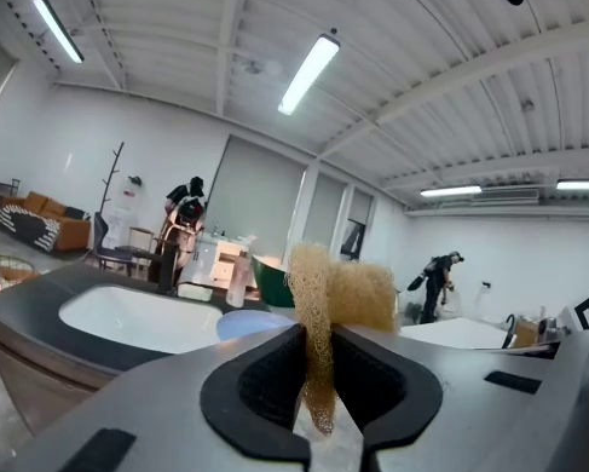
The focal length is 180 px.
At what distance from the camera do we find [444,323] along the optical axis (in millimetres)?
1461

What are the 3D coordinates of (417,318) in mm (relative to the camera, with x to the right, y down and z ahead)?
(2669, 1849, 3296)

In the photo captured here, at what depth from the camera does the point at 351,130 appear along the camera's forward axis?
2454mm

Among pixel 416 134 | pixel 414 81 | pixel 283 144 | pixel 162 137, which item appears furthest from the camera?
pixel 283 144

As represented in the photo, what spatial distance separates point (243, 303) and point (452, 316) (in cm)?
429.0

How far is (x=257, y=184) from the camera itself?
10.688 feet

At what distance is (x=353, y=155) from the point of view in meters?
3.246

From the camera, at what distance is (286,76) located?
5.811 ft

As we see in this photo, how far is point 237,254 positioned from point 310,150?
7.465 feet

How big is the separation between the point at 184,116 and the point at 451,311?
6363mm

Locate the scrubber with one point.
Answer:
(336, 297)

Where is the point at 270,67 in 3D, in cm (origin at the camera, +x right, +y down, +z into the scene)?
(-28.4, -169.3, 145.7)

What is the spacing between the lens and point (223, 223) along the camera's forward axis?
10.029 feet

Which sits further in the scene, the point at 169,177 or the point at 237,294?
the point at 169,177

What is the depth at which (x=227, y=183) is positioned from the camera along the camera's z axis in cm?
306.6

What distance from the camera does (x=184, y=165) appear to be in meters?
2.698

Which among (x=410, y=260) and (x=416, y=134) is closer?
(x=416, y=134)

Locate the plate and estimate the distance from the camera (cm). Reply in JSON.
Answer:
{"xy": [249, 322], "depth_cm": 52.5}

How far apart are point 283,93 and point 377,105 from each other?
126.8cm
